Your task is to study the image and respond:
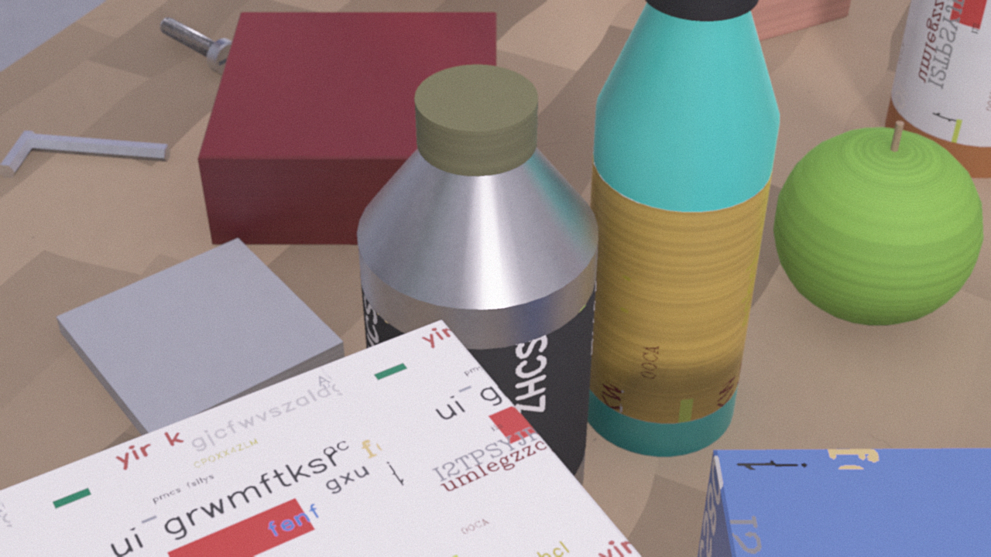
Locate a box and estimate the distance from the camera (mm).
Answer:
(322, 117), 496 mm

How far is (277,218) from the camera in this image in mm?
494

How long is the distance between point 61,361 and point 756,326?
23.5 centimetres

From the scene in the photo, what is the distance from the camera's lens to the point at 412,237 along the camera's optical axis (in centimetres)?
33.8

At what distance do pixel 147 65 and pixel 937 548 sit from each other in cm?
41.2

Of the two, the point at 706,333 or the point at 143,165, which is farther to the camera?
the point at 143,165

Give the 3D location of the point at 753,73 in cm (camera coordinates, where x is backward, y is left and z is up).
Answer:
(-35.0, -6.6, 5.3)

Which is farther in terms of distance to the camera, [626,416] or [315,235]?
[315,235]

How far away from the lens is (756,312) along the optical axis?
1.557 ft

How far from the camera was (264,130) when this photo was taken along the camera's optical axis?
490mm

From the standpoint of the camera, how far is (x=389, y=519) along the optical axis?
0.201 m

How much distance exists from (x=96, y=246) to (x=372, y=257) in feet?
0.637

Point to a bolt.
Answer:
[198, 43]

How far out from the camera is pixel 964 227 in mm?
434

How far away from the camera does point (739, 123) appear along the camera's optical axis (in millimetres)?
351

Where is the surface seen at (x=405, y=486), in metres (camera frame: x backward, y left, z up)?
(-0.206, 0.014, -0.031)

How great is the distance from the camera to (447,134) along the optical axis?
323 millimetres

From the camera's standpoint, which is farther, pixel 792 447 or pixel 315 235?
pixel 315 235

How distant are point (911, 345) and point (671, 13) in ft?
0.591
